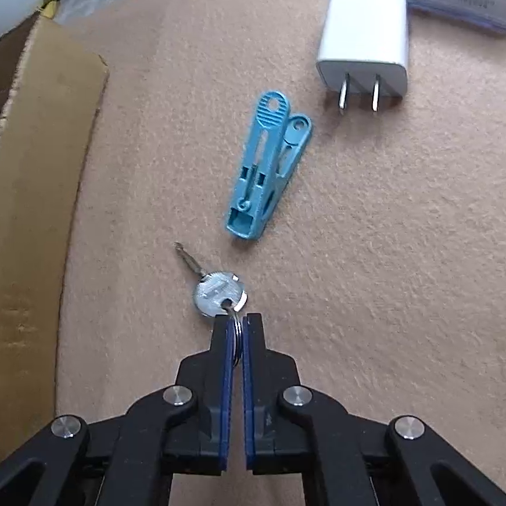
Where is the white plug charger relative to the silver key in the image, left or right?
Right.
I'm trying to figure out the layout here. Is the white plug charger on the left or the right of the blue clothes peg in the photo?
Right.
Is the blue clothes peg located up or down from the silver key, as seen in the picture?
Up.
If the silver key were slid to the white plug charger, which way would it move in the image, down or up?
Up.
